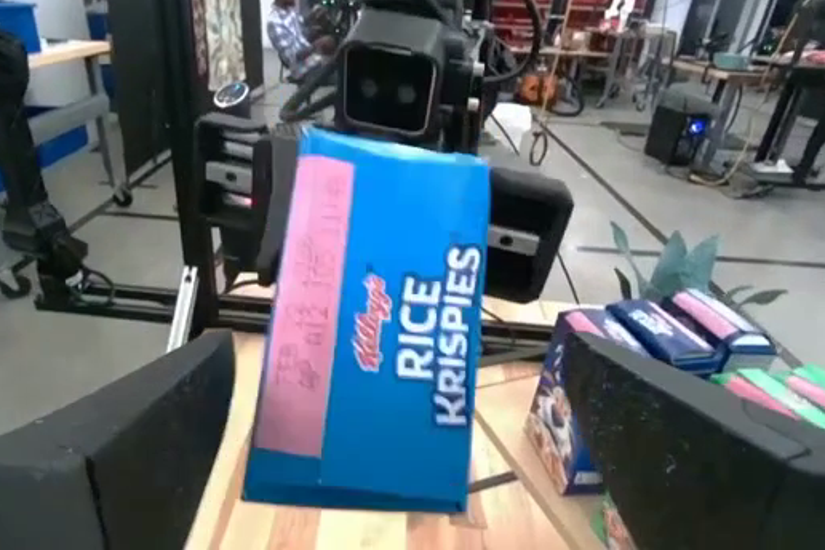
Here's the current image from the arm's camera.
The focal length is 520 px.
What offset, measured in the gripper's frame, separates the fingertips from the blue box seen at <366, 397>?
To get to the blue box seen at <366, 397>: 0.3 inches to the left, 0.1 inches down and 0.5 inches back.

